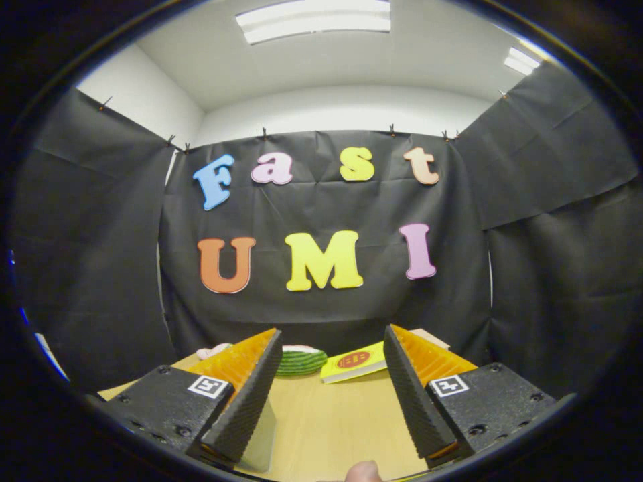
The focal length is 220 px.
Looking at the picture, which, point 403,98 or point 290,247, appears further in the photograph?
point 403,98

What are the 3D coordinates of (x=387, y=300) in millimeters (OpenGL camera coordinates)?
(287, -302, -884)

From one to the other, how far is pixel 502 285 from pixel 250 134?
1812 millimetres

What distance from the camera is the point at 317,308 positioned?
0.901 meters

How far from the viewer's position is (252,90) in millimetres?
1292

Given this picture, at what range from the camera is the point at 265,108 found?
130.2 cm

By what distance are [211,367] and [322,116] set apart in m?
1.539

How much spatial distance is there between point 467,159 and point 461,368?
1.321 metres

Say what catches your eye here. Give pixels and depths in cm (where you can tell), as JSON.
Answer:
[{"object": "black cloth wall", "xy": [327, 201], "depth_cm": 99.6}, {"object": "desk", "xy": [327, 415]}]

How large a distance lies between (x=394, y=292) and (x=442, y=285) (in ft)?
0.806

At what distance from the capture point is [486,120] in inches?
28.16

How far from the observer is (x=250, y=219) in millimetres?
994

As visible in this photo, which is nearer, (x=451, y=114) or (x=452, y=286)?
(x=452, y=286)

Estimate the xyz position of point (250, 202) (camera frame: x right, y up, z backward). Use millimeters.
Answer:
(-354, 218, -1014)

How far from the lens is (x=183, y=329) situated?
86.2cm

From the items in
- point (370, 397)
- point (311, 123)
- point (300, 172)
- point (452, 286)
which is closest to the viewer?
point (370, 397)

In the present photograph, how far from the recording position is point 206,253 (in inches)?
37.90

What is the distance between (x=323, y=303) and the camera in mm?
905
